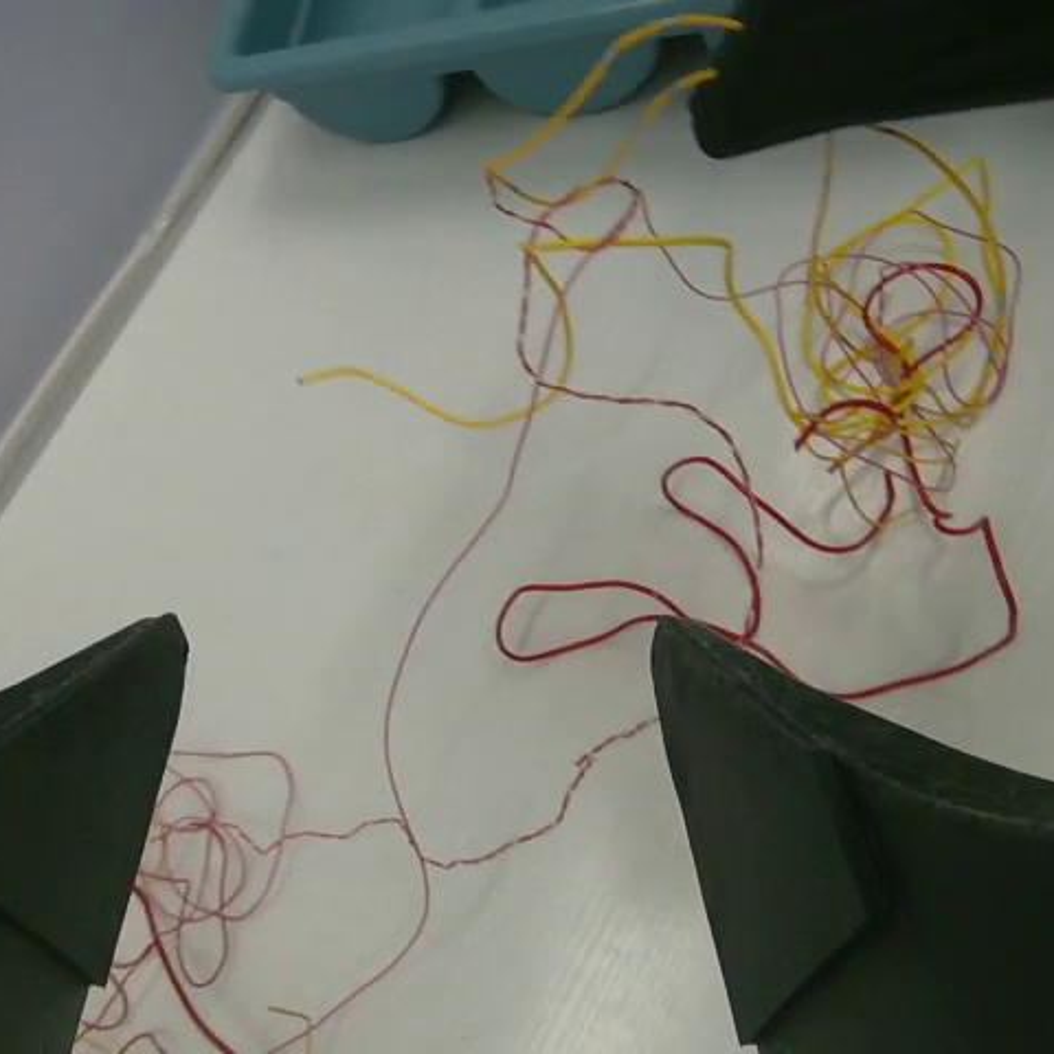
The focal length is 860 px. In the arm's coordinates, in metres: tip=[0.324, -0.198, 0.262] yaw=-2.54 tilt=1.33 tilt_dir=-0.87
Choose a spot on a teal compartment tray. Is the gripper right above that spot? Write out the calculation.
Teal compartment tray: at (363, 66)
Where the gripper would land: (660, 796)
Offset right in the picture ~ -0.096 m
Offset up in the picture ~ 0.357 m
Picture right, in the arm's axes = (cos(yaw), sin(yaw)) = (cos(-2.54), sin(-2.54)) = (-0.824, -0.566)
Picture up, in the arm's axes = (-sin(yaw), cos(yaw)) = (0.566, -0.824)
Move = offset right * picture right + offset up * picture up = -0.096 * (-0.824, -0.566) + 0.357 * (0.566, -0.824) = (0.281, -0.240) m
Goal = tip + move = (0.324, -0.198) + (0.281, -0.240) = (0.605, -0.438) m
Length of the move = sqrt(0.281**2 + (-0.240)**2) = 0.370 m
Lined up (within 0.02 m)? 0.370 >= 0.02, so no
